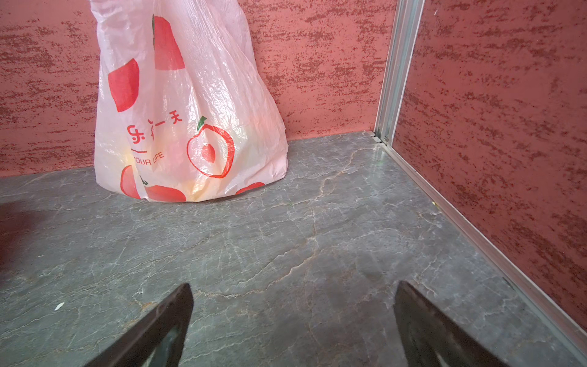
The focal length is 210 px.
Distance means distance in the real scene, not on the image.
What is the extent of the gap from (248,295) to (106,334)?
130 millimetres

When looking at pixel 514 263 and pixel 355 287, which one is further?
pixel 514 263

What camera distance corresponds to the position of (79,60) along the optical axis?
350 millimetres

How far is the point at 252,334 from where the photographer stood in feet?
0.594

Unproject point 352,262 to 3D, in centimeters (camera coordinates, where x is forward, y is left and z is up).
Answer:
(22.6, -6.9, -8.6)

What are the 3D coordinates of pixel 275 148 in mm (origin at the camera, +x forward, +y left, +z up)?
(331, 23, 44)

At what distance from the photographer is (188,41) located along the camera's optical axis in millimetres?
253

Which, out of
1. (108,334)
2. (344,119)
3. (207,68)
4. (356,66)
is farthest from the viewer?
(344,119)

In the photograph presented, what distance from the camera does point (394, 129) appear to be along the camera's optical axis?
1.544 ft

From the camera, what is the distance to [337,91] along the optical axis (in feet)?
1.442

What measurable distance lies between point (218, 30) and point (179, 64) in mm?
85

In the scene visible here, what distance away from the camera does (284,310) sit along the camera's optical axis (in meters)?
0.194

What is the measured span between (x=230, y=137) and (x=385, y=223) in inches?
8.85

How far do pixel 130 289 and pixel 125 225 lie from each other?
0.107 m

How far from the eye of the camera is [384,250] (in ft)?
0.767

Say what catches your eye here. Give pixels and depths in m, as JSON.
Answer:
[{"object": "bag", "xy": [184, 121], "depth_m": 0.239}]

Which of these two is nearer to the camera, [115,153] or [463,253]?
[463,253]

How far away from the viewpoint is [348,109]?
466 millimetres
